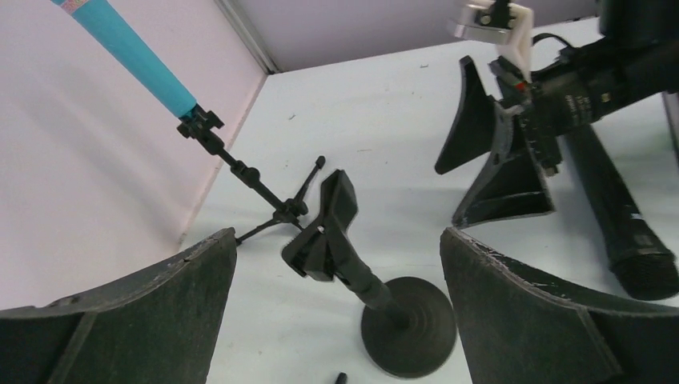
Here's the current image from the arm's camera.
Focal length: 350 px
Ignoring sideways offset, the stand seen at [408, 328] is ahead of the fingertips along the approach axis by 4.8 cm.
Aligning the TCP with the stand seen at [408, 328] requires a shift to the right.
